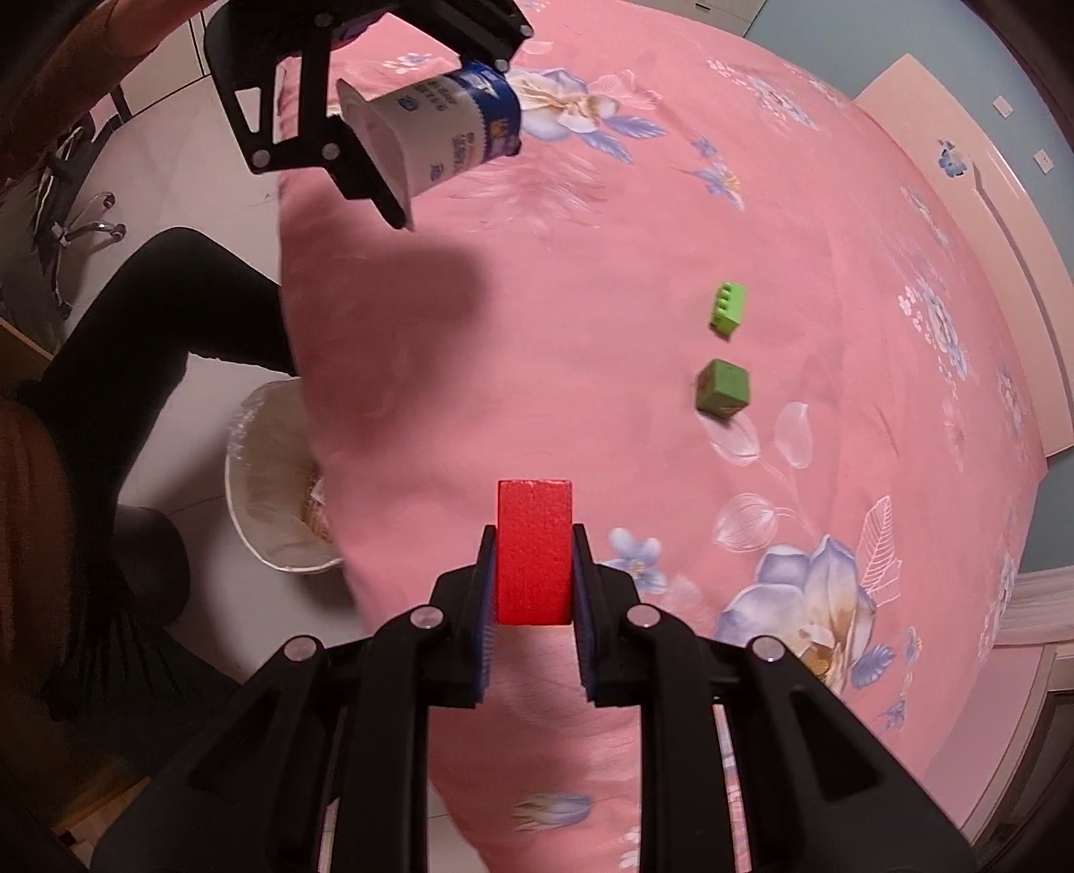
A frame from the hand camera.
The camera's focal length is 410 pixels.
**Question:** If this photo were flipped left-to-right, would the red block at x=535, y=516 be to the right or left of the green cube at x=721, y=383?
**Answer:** right

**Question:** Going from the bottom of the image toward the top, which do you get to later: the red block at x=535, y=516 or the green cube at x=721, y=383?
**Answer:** the green cube

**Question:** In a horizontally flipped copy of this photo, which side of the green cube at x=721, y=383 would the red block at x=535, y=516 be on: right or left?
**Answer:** right

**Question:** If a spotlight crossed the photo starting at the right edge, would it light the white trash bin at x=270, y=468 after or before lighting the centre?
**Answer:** after

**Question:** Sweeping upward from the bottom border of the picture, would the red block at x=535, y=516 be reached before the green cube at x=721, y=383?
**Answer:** yes

